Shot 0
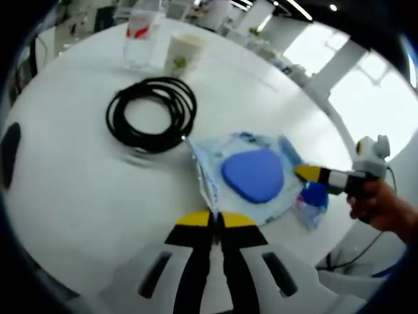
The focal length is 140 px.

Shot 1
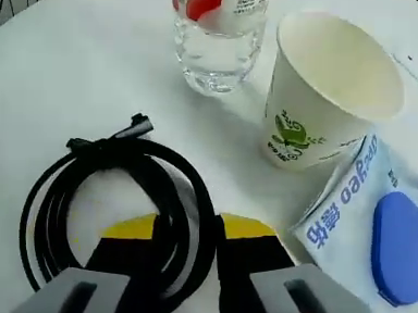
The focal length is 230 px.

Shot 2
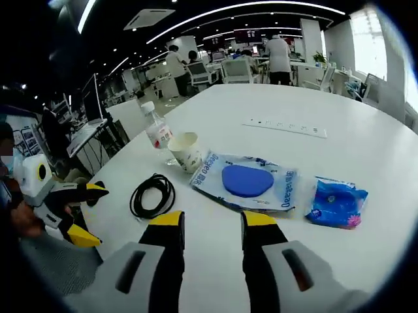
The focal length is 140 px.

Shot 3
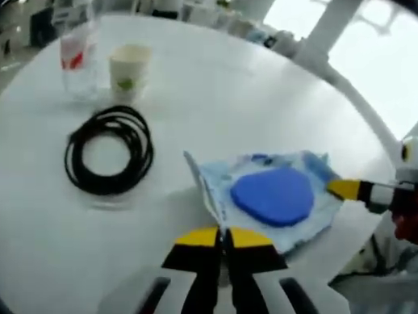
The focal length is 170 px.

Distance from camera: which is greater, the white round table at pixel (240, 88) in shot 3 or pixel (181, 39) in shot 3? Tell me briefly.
Pixel (181, 39) in shot 3, by depth.
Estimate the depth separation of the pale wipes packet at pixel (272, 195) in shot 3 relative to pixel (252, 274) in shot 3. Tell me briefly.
The pale wipes packet at pixel (272, 195) in shot 3 sits 0.103 m further back.
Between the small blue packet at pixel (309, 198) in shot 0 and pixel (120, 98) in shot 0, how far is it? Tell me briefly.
Close to 0.310 m.
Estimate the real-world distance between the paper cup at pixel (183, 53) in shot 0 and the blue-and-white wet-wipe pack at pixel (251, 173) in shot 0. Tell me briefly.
Around 0.192 m, point to point.
